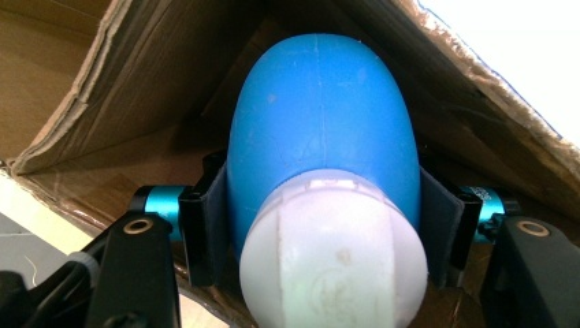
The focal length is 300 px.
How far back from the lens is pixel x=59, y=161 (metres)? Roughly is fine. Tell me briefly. Looking through the camera, pixel x=59, y=161 is about 0.09 m away.
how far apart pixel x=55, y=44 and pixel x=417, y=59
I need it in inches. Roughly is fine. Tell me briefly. The segment joining pixel x=55, y=44 and pixel x=417, y=59 has a length of 7 in.
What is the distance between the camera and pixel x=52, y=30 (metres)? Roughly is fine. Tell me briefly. Pixel x=52, y=30 lies at roughly 0.17 m from the camera.
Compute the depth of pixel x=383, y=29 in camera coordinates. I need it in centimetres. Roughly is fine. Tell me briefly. In camera coordinates, pixel x=383, y=29 has a depth of 9 cm.
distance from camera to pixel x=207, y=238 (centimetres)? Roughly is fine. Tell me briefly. From the lens, pixel x=207, y=238 is about 8 cm away.
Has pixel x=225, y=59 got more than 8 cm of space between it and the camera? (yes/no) Yes.
